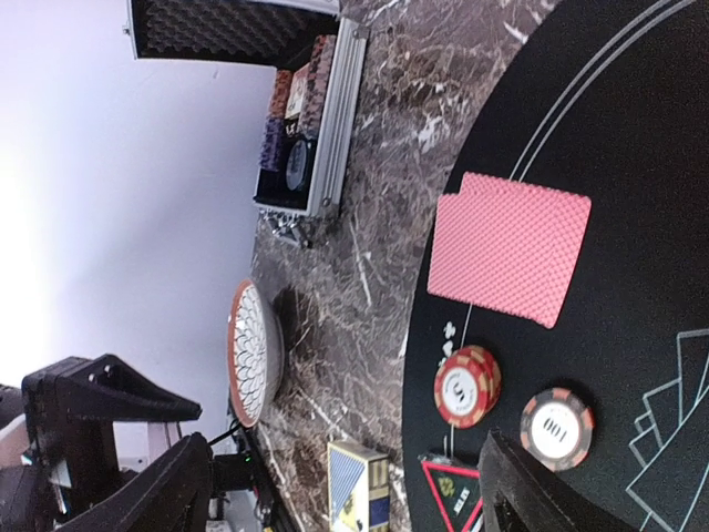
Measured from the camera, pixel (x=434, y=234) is 24.0 cm away.
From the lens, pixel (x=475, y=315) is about 20.5 cm away.
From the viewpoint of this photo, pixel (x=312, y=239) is 41.5 cm away.
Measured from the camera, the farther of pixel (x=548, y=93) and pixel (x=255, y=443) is pixel (x=255, y=443).
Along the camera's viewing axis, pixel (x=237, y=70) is 58.1 cm out.
